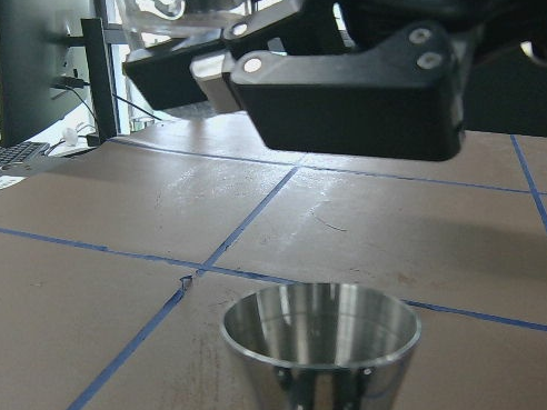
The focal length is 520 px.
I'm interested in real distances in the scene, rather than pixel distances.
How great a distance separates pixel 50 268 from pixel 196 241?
0.170 meters

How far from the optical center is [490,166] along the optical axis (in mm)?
964

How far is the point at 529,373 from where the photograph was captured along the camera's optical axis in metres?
0.427

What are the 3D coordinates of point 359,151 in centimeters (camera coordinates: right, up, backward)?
(2.3, 1.4, -13.8)

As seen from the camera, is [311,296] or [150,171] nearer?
[311,296]

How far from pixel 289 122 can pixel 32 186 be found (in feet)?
2.585

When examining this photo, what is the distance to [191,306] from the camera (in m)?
0.518

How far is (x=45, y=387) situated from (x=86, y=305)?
119 mm

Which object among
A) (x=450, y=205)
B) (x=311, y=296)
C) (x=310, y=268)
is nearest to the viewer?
(x=311, y=296)

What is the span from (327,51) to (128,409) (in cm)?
33.4

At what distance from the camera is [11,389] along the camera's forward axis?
1.326 feet

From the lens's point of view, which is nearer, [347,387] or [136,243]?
[347,387]

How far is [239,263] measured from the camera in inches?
23.64

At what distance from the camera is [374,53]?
126 millimetres

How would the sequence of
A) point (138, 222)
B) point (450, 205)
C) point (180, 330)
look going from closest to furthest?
point (180, 330), point (138, 222), point (450, 205)

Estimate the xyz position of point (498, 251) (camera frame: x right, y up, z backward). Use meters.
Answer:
(0.279, -0.058, -0.636)

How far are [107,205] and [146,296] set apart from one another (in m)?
0.267

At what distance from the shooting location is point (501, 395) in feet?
1.327

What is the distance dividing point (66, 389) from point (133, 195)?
0.428m

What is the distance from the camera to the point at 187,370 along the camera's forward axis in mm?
428

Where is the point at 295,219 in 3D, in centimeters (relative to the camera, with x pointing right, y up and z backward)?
(3.0, -2.0, -72.2)

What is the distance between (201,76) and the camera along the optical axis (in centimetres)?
15.4
